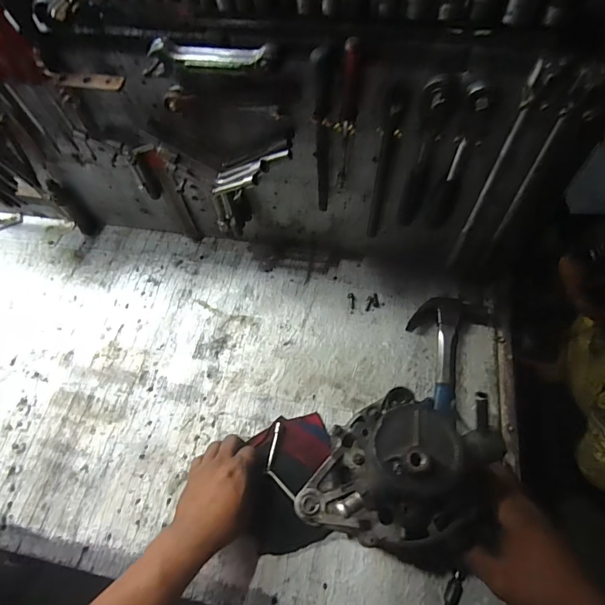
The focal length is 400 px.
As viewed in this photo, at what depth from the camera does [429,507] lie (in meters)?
0.337

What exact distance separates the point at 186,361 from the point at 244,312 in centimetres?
13.3

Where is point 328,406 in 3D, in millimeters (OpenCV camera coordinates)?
(42, 165, 641)

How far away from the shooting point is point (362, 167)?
592 millimetres

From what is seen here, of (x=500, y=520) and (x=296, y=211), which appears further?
(x=296, y=211)

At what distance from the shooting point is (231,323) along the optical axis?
0.728m

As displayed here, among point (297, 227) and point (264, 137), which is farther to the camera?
point (297, 227)

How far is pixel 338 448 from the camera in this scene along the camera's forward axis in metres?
0.380

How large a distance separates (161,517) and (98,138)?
23.27 inches

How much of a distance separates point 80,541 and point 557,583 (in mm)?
582

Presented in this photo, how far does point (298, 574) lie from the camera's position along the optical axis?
20.88 inches

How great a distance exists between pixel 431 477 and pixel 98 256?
2.546ft

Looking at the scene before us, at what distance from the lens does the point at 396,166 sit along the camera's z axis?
564mm

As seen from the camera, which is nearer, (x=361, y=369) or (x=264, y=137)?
(x=264, y=137)

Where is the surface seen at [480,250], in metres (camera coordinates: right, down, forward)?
(0.295, -0.086, 0.667)

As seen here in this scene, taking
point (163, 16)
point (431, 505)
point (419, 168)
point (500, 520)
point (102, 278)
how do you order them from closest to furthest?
point (431, 505) → point (500, 520) → point (163, 16) → point (419, 168) → point (102, 278)

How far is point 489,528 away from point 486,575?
41mm

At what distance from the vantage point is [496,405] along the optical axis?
62.6cm

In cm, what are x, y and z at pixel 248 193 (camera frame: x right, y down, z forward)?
(-9.4, -18.9, 69.8)

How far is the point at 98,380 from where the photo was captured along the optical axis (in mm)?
690

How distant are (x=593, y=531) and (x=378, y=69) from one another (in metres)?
1.642

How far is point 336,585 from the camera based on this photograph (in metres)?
0.522

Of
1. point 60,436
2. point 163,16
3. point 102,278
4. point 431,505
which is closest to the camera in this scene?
point 431,505
